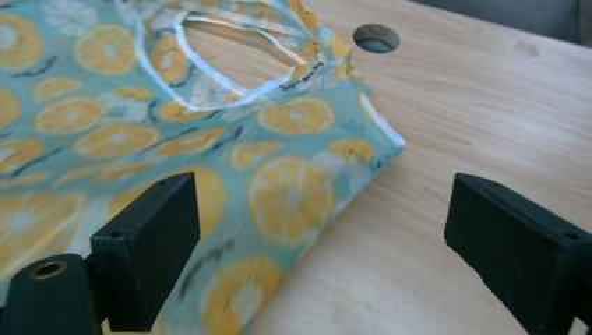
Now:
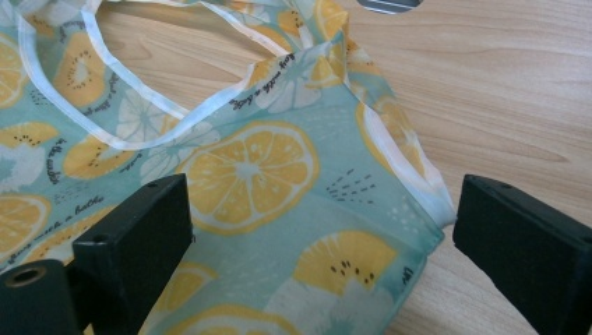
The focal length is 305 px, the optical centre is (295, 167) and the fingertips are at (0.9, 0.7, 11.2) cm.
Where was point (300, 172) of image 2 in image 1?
[326, 118]
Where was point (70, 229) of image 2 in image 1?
[176, 143]
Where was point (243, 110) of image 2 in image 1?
[289, 91]
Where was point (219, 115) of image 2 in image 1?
[274, 92]
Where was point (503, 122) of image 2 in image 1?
[437, 120]
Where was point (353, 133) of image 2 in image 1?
[355, 104]
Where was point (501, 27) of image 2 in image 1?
[442, 70]
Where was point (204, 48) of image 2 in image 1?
[253, 57]
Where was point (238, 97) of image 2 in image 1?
[284, 83]
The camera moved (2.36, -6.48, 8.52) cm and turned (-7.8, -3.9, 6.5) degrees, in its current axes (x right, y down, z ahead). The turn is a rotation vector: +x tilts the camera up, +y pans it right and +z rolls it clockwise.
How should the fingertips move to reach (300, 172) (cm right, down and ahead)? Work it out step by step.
Match in image 1: (326, 118)
Lens distortion: small
With the camera's turn undone = (326, 118) rotated by (7.8, 3.9, -6.5) degrees = (340, 69)
Shift in y = 69 - 172 = -103 px
Pixels from centre = 69 - 167 = -98 px
Depth = (focal length * move down - pixels from centre * move ahead) / shift = (305 * (-6.48) - (-98) * 8.52) / (-103) = (-1976.4 - (-834.96)) / (-103) = -1141.44 / (-103) = 11.1 cm
Right of the camera = (x - centre x) * depth / focal length = (300 - 295) * 11.1 / 305 = 0.2 cm
Down from the camera = (y - centre y) * depth / focal length = (172 - 167) * 11.1 / 305 = 0.2 cm
From the fingertips = (right, down, depth) - fingertips = (0.2, 0.2, 11.1) - (0.9, 0.7, 11.2) = (-0.7, -0.5, -0.1) cm
Would the fingertips close on that exact spot? yes
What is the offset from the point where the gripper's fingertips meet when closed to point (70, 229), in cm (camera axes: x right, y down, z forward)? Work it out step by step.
Match in image 1: (176, 143)
Lens distortion: small
With the camera's turn undone = (176, 143) rotated by (7.8, 3.9, -6.5) degrees = (193, 114)
Shift in x = 193 - 70 = 123 px
Pixels from centre = 193 - 295 = -102 px
Depth = (focal length * move right - pixels from centre * move ahead) / shift = (305 * 2.36 - (-102) * 8.52) / 123 = (719.8 - (-869.04)) / 123 = 1588.84 / 123 = 12.9 cm
Right of the camera = (x - centre x) * depth / focal length = (70 - 295) * 12.9 / 305 = -9.5 cm
Down from the camera = (y - centre y) * depth / focal length = (229 - 167) * 12.9 / 305 = 2.6 cm
From the fingertips = (right, down, depth) - fingertips = (-9.5, 2.6, 12.9) - (0.9, 0.7, 11.2) = (-10.4, 1.9, 1.7) cm
Would the fingertips close on that exact spot? no
